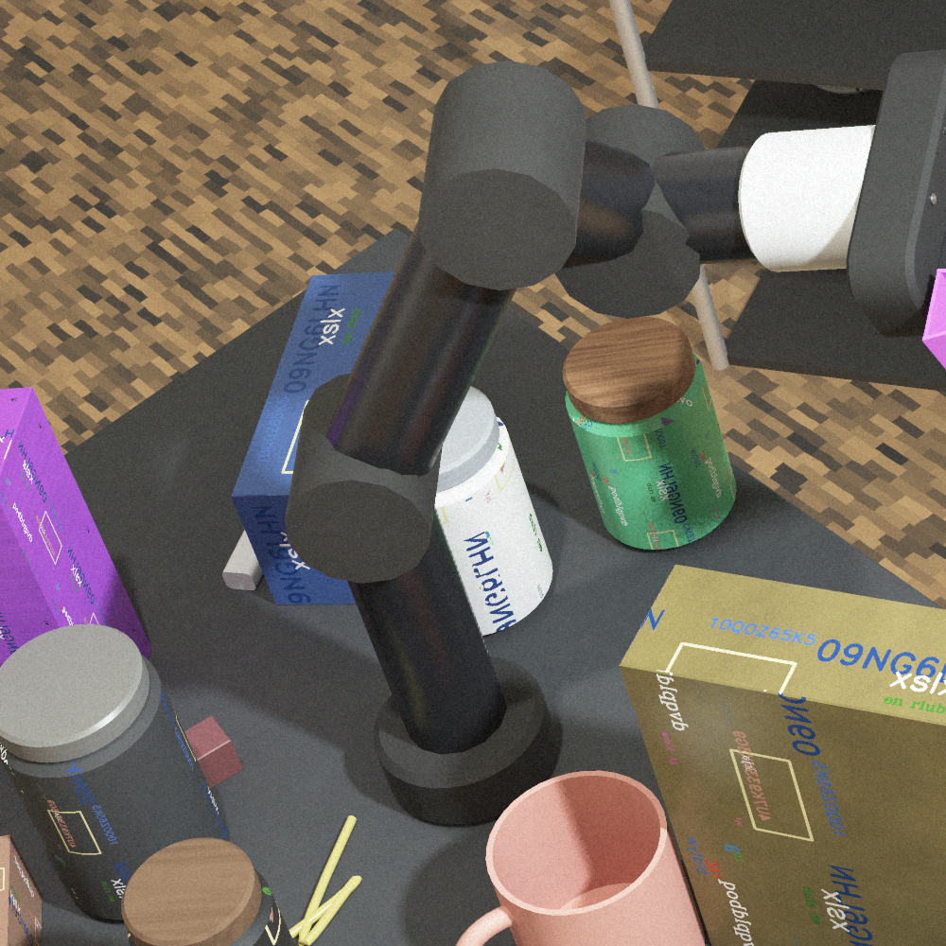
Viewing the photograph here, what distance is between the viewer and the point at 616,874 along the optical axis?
169.5 cm

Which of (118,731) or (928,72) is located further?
(118,731)

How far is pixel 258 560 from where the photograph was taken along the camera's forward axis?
1878 millimetres

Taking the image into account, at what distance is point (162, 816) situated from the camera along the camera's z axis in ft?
5.66

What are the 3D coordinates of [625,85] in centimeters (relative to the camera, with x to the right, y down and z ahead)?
(14.3, -36.3, 338.6)

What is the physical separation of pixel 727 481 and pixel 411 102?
1653 mm

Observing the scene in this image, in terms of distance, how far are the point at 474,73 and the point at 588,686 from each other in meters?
0.40

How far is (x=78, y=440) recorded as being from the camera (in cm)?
321.6

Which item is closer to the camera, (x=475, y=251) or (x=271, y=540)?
(x=475, y=251)

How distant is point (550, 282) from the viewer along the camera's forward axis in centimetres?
320.8

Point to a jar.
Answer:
(648, 433)

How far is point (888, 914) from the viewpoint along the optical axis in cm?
158.1

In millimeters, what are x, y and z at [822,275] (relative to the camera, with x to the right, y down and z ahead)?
(301, -170, 3107)

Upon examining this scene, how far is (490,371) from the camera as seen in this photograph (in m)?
1.99

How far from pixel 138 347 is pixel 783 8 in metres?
0.75

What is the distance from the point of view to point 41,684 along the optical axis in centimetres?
170.7

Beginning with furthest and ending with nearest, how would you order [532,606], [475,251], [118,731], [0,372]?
[0,372] → [532,606] → [118,731] → [475,251]

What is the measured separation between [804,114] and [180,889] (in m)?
1.55
